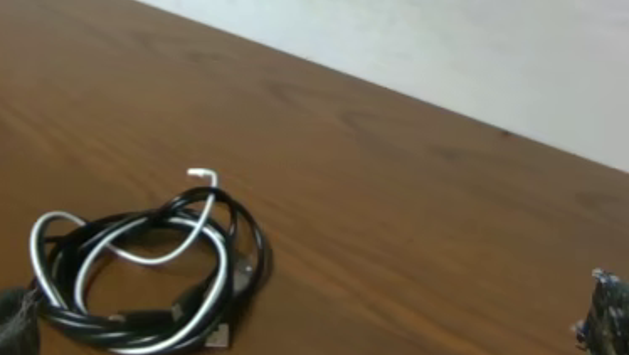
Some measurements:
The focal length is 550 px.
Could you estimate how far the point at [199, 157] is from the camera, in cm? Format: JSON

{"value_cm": 45.8}

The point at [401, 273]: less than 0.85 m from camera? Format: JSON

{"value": true}

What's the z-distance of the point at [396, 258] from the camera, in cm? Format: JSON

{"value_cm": 39.4}

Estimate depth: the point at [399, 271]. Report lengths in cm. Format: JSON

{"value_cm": 38.2}

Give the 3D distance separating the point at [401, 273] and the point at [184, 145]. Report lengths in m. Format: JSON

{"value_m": 0.215}

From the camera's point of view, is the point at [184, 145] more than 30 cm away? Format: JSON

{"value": true}

